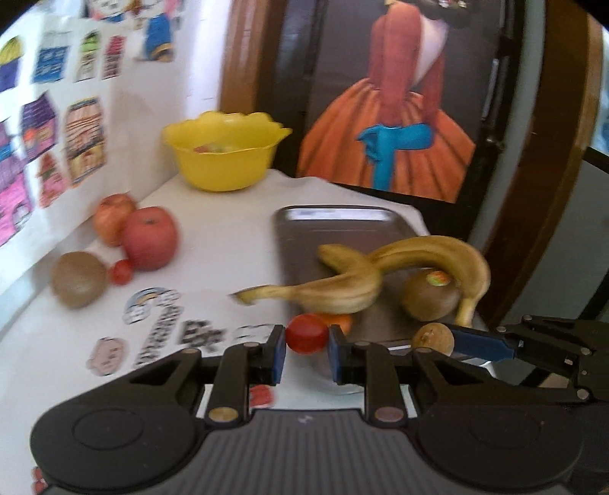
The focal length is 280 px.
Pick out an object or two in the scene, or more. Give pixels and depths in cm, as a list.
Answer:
- sticker [438, 278]: 25.2 cm
- white table [228, 243]: 34.1 cm

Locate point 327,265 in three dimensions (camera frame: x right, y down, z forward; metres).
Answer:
(0.025, 0.001, 0.331)

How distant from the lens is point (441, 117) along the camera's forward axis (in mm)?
746

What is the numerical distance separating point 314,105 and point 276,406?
2.490 ft

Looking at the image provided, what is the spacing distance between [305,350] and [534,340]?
5.51 inches

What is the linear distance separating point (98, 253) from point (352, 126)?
729 millimetres

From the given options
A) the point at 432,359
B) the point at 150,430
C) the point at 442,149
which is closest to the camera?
the point at 150,430

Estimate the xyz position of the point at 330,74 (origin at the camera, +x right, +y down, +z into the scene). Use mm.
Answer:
(69, -526, 653)

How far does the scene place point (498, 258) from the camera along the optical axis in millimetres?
827

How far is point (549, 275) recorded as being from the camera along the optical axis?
56.7cm

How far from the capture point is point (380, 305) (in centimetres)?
28.7

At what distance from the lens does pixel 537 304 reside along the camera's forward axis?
60.2 cm

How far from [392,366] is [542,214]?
869mm

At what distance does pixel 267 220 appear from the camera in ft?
1.33

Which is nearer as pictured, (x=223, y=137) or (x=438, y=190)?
(x=223, y=137)

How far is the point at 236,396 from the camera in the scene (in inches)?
2.71

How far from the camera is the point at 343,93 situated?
0.69m

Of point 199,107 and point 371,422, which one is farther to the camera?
point 199,107
